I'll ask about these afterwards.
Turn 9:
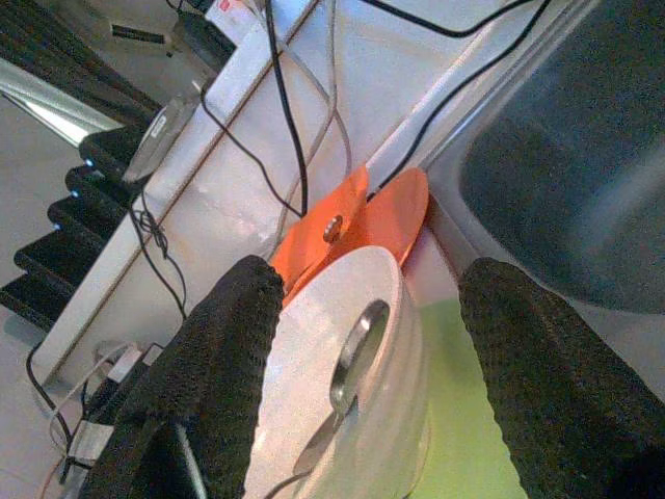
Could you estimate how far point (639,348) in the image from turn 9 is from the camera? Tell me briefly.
I'd say 13.5 centimetres.
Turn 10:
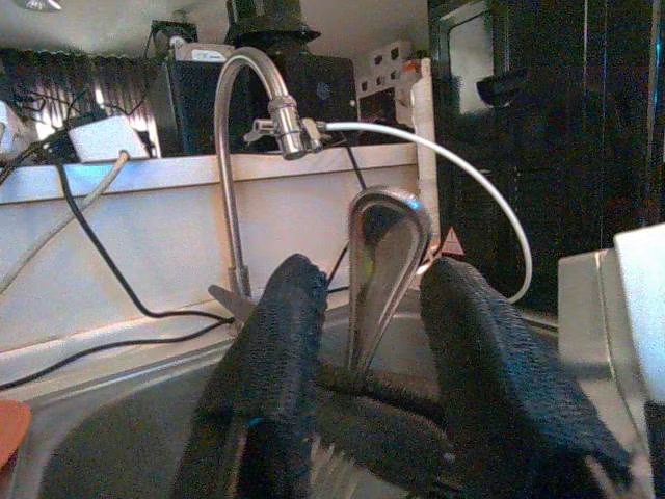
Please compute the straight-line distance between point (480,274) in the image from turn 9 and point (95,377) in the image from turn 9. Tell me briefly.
Close to 68.2 centimetres.
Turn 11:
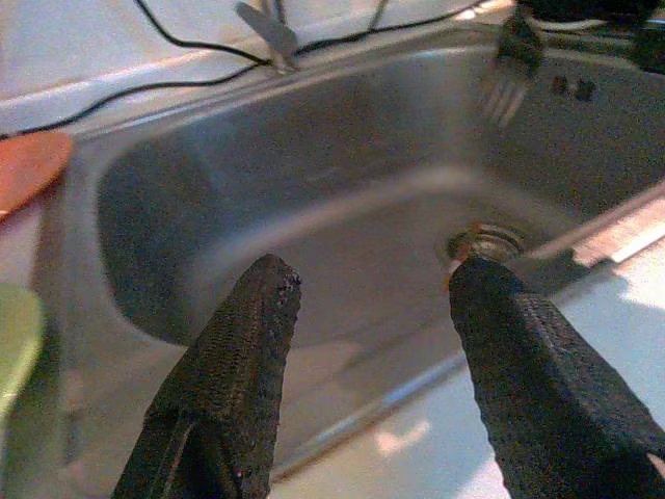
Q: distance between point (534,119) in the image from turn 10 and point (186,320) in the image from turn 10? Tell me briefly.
49.1 centimetres
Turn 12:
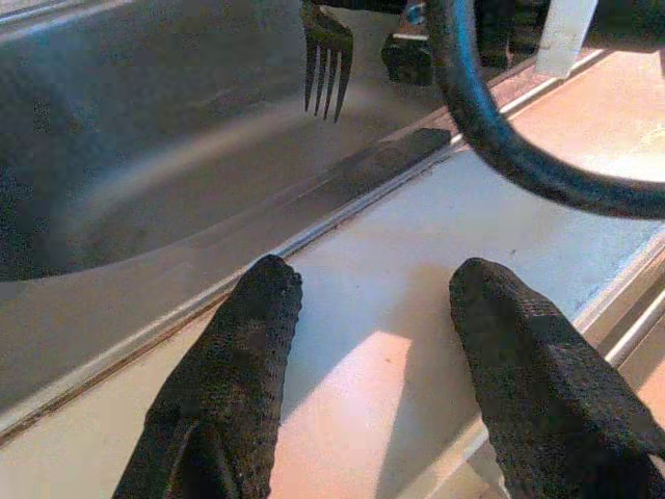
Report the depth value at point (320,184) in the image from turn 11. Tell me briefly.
Estimated at 52.4 centimetres.
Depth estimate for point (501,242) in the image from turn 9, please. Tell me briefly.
About 26.3 centimetres from the camera.
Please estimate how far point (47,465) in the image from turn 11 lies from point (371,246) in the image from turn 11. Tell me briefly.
Just about 39.8 centimetres.
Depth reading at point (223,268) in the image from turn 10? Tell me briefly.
58.5 centimetres.
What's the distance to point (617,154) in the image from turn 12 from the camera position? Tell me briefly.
Estimated at 14.9 centimetres.
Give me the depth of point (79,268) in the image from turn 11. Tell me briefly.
I'd estimate 23.1 centimetres.
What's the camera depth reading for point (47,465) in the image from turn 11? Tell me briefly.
Around 13.2 centimetres.
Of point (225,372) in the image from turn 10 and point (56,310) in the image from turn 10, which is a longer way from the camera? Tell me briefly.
It's point (56,310) in the image from turn 10.
